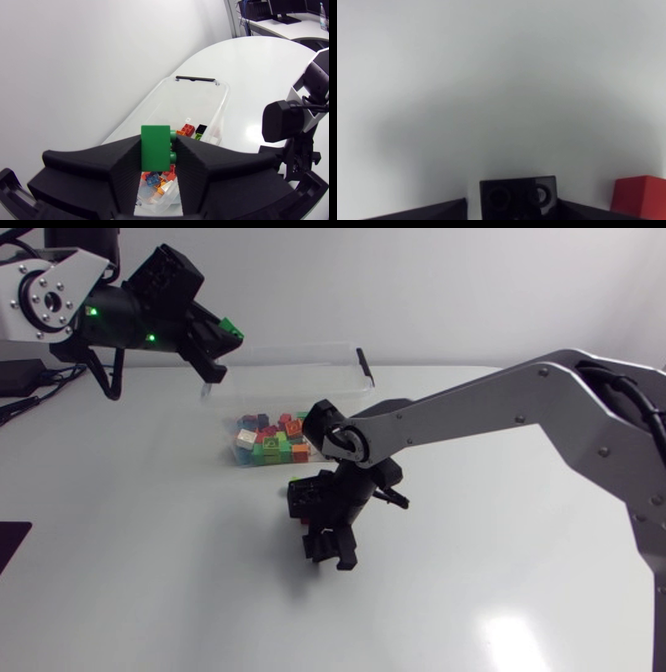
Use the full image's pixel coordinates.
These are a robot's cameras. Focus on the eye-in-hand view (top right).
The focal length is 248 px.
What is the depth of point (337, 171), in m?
0.117
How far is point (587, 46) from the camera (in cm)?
13.4
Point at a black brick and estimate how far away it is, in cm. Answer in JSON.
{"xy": [517, 215], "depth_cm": 11.1}
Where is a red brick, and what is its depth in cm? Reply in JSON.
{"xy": [654, 200], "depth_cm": 8.6}
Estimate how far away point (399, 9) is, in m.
0.139
